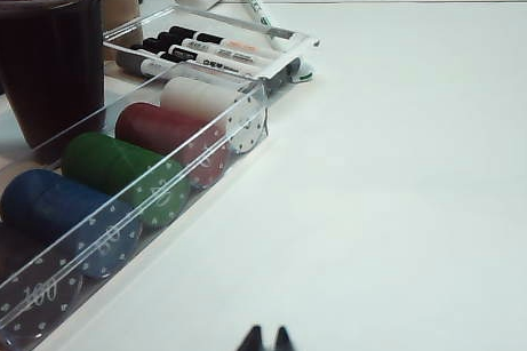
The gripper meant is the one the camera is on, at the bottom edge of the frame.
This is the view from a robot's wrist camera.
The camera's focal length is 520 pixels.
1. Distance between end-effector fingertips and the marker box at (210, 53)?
roughly 14.7 in
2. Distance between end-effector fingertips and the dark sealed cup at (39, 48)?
roughly 10.5 in
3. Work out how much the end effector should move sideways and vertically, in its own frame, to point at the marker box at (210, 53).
3.3 in left, 2.8 in down
